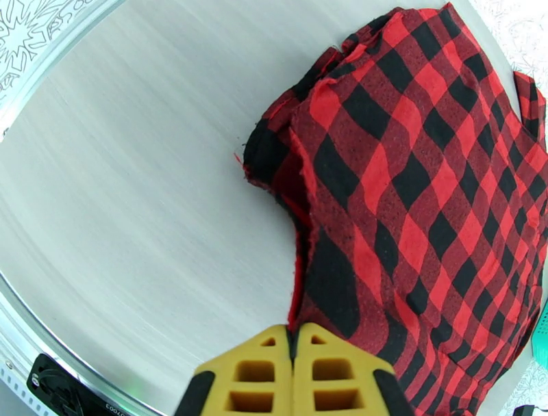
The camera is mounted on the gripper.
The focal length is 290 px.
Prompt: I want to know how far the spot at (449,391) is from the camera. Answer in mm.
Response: 300 mm

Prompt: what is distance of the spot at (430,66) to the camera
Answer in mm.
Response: 258 mm

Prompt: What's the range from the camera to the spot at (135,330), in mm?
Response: 176 mm

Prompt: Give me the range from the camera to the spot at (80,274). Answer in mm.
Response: 163 mm

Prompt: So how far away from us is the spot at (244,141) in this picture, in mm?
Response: 205 mm

